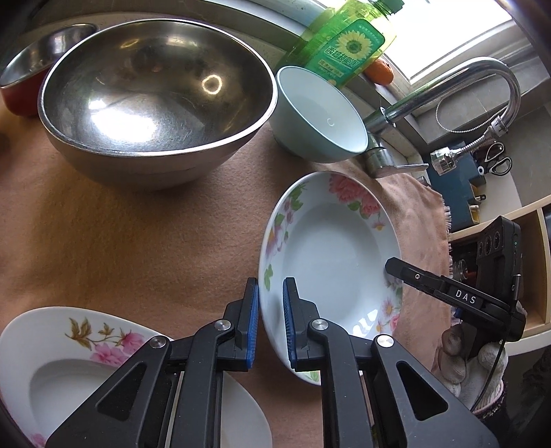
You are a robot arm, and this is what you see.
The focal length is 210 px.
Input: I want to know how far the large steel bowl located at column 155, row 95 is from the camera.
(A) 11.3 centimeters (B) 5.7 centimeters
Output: (A)
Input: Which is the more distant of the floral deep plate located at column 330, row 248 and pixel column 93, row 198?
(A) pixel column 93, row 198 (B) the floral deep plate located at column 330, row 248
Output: (B)
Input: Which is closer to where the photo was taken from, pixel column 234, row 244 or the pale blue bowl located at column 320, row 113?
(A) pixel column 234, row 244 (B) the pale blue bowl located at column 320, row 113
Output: (A)
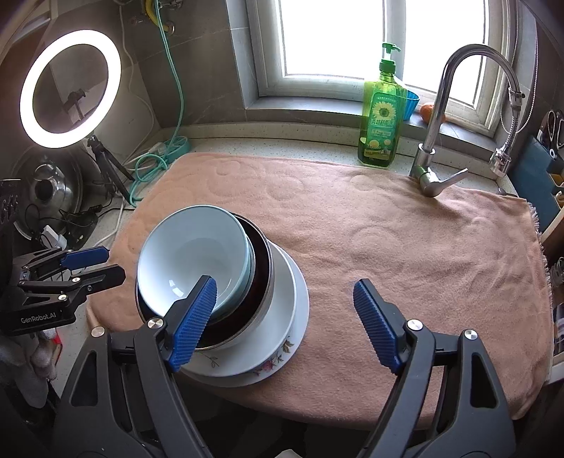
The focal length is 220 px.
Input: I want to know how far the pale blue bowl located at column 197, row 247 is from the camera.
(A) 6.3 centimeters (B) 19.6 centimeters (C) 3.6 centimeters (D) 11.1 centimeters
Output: (B)
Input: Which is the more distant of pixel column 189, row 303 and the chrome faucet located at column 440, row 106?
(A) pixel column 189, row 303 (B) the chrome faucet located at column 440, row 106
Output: (B)
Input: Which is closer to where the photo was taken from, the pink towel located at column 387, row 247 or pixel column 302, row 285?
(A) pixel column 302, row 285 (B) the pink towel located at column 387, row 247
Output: (A)
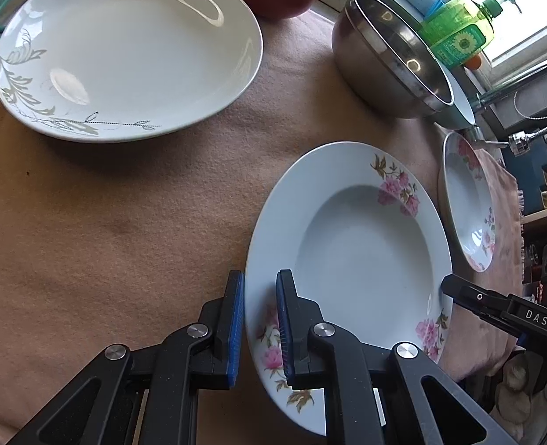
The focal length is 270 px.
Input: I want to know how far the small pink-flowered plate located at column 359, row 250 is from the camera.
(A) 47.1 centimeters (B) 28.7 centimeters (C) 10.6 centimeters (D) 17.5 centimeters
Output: (D)
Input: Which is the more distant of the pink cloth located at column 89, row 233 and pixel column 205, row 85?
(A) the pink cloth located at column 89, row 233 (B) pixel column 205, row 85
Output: (B)
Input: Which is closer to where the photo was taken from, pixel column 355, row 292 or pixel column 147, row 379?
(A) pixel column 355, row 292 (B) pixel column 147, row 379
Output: (B)
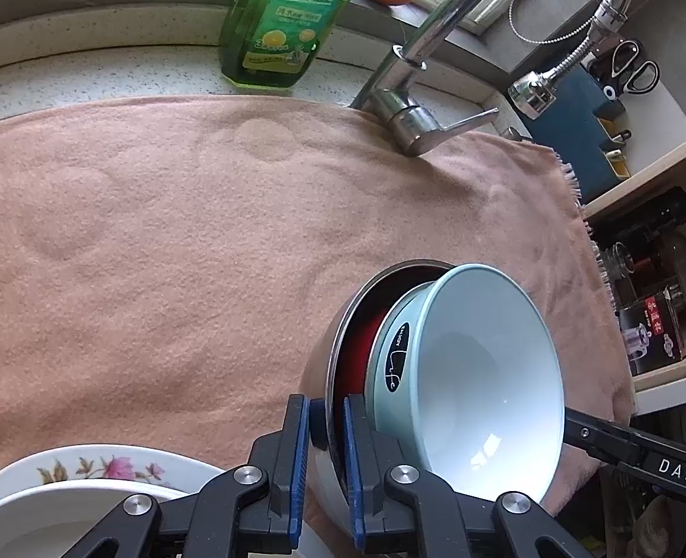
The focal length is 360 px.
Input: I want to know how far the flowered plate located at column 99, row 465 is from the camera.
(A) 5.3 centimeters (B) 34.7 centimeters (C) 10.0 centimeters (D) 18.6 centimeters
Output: (C)
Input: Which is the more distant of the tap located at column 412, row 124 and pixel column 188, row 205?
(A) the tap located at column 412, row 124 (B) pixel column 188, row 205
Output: (A)
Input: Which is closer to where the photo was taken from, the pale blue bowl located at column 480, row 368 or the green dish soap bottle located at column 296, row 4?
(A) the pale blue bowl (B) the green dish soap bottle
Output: (A)
